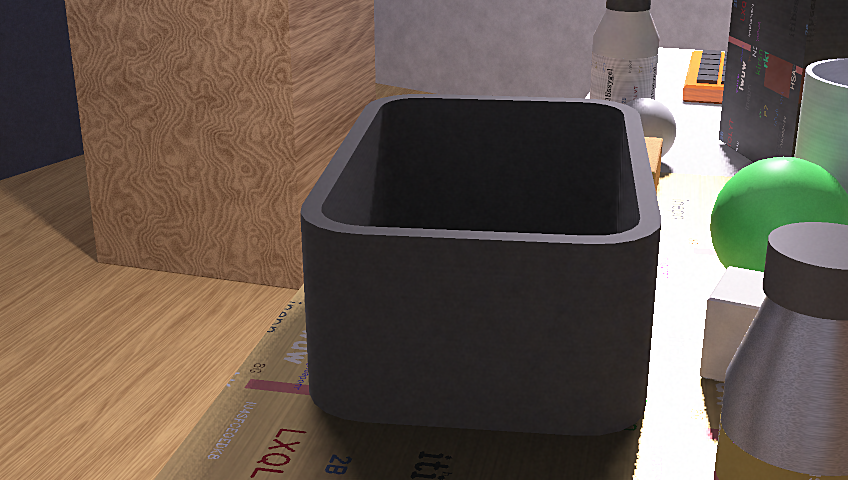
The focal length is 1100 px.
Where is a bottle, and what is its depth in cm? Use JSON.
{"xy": [625, 53], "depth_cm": 74.0}
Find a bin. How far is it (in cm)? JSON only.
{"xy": [484, 292], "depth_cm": 40.4}
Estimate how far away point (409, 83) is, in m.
4.632
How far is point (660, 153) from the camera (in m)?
0.680
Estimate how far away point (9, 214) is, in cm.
328.9
